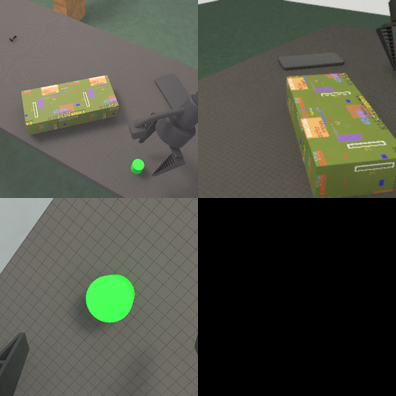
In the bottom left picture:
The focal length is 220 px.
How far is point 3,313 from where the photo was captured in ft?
0.629

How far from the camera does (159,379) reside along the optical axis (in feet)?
0.566

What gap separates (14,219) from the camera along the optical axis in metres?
0.784

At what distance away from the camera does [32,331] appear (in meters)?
0.188

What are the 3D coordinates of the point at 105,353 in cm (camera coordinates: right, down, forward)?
(0.5, 4.5, 17.8)

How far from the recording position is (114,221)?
0.540 feet

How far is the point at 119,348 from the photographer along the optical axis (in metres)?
0.176

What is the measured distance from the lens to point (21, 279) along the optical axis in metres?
0.184

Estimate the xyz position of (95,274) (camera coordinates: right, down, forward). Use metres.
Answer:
(-0.003, -0.017, 0.172)

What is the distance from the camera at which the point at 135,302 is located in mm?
169

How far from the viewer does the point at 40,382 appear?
0.193 m
